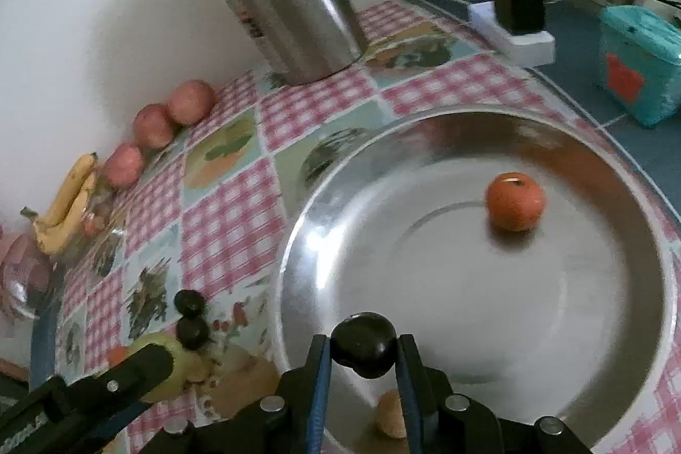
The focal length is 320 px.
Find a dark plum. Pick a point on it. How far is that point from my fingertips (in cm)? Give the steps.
Where the fingertips would meet: pixel (362, 350), depth ≈ 12.9 cm
Dark plum: pixel (365, 345), depth ≈ 11.6 cm
Forward = object depth - fingertip depth = 11.6 - 12.9 = -1.3 cm
Right of the fingertips ≈ 0.1 cm
Down from the fingertips ≈ -0.6 cm
Total distance = √(forward² + right² + down²) = √((-1.3)² + 0.1² + (-0.6)²) = 1.4 cm
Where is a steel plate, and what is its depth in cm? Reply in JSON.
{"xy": [618, 321], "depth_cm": 13.2}
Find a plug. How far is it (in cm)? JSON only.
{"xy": [515, 29], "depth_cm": 20.8}
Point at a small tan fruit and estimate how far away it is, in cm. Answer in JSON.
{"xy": [391, 414], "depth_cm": 14.7}
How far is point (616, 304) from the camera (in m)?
0.137
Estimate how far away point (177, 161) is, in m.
0.369
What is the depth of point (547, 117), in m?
0.166
